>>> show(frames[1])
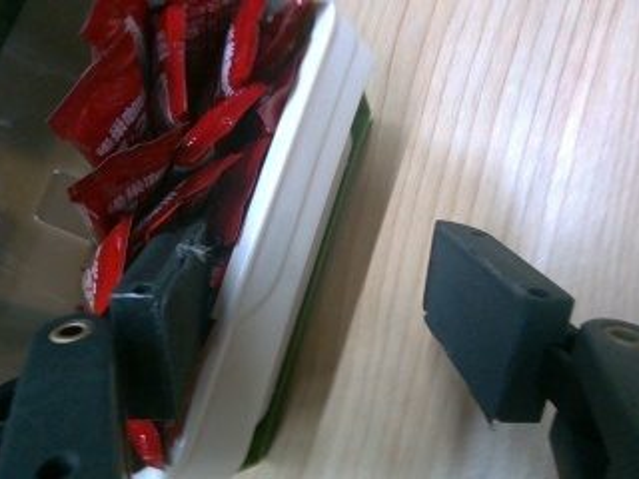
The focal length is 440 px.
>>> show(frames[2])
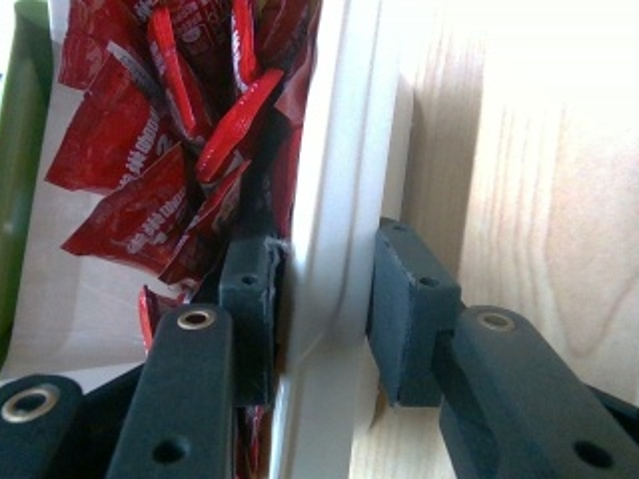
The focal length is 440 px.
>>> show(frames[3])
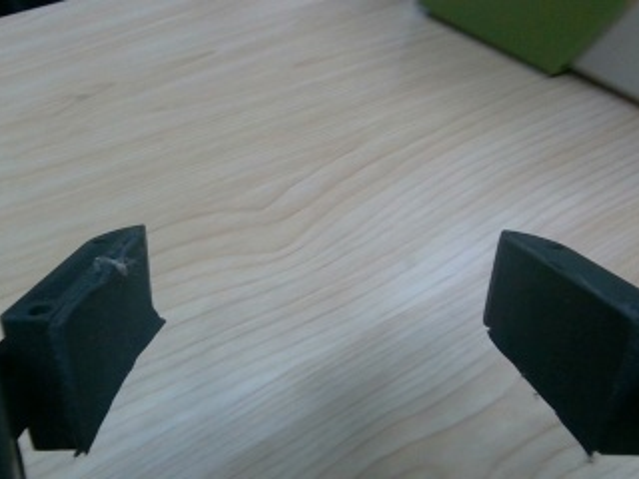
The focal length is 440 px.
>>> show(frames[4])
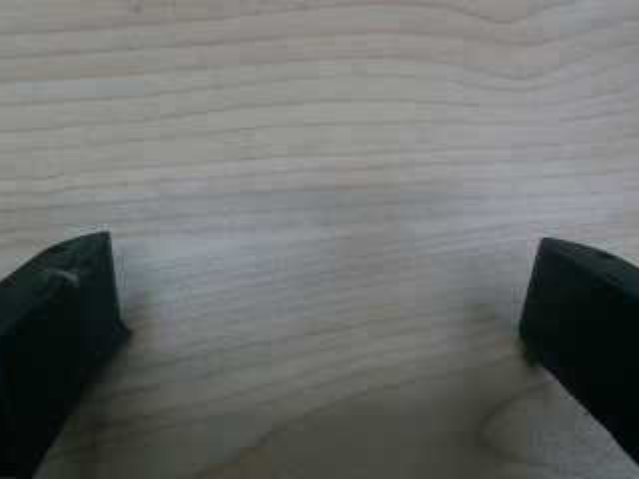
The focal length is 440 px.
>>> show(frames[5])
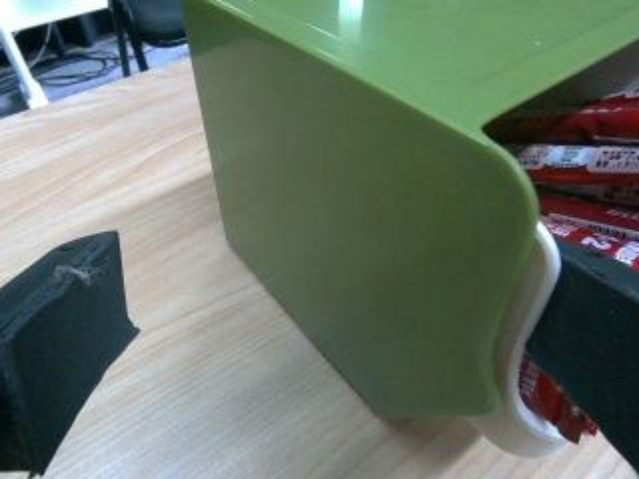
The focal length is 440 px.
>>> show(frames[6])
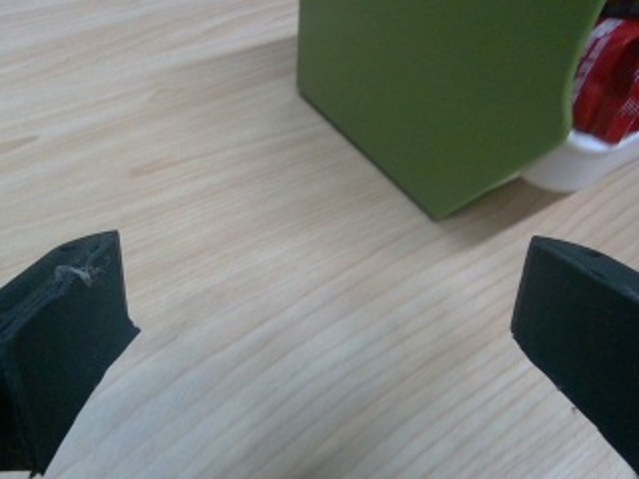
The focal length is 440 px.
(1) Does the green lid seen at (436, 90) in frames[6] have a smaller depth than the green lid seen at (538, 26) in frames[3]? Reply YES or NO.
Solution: YES
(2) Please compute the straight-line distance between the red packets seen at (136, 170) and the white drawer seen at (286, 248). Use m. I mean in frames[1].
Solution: 0.040 metres
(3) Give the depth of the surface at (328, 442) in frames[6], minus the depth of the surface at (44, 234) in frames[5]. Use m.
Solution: -0.100 metres
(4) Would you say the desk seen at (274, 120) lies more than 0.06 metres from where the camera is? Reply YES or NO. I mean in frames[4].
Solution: YES
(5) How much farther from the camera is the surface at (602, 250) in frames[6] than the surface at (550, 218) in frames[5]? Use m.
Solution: 0.042 metres
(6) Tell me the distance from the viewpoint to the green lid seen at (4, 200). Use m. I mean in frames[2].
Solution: 0.148 metres
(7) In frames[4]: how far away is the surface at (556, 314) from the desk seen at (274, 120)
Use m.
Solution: 0.084 metres
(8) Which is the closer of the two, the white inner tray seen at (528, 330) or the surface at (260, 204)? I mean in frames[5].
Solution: The white inner tray seen at (528, 330)
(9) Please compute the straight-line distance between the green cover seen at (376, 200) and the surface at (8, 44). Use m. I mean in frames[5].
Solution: 1.778 metres
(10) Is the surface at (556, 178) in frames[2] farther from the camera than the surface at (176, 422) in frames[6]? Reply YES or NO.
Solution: NO
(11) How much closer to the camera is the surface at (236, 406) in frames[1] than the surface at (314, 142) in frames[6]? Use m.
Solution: 0.128 metres
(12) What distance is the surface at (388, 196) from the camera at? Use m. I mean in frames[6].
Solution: 0.207 metres
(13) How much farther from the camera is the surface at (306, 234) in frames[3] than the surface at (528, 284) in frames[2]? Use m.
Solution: 0.070 metres
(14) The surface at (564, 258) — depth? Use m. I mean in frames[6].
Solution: 0.072 metres
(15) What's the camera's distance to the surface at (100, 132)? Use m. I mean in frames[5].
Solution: 0.308 metres
